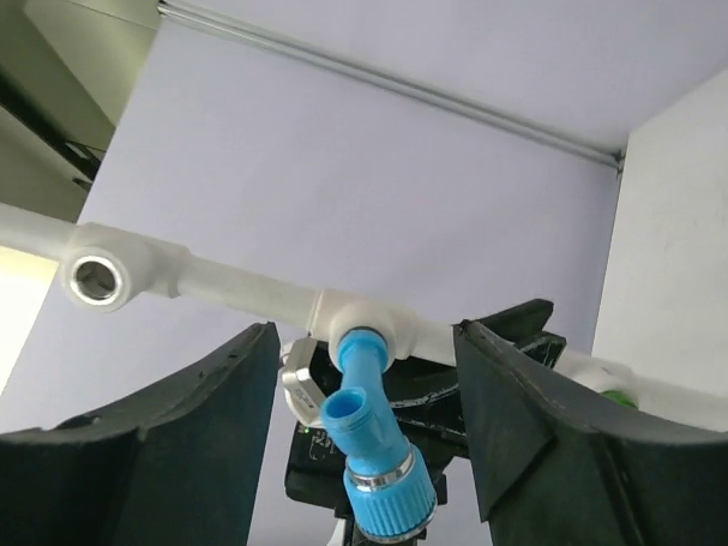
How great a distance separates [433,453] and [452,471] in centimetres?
52.3

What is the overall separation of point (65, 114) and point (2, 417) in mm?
1701

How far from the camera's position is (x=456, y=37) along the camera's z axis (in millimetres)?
785

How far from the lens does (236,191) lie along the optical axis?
842 mm

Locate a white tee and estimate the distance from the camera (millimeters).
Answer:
(397, 324), 289 millimeters

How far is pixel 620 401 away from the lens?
26.5cm

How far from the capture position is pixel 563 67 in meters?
0.779

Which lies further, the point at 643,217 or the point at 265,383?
the point at 643,217

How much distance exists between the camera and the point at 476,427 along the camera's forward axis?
123 mm

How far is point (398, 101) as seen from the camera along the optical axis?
0.924 m

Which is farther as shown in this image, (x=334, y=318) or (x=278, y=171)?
(x=278, y=171)

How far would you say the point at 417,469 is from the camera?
204 mm

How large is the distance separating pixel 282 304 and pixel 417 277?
0.598 m

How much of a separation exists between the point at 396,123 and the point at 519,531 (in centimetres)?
89.5

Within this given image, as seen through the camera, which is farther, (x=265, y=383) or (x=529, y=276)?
(x=529, y=276)

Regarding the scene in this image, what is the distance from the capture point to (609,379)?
27.3cm

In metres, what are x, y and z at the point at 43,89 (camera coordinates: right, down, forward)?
(-1.287, -0.737, 1.888)

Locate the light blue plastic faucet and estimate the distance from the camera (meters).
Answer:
(375, 457), 0.189 meters

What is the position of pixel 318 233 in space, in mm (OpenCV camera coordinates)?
(-83, -72, 853)
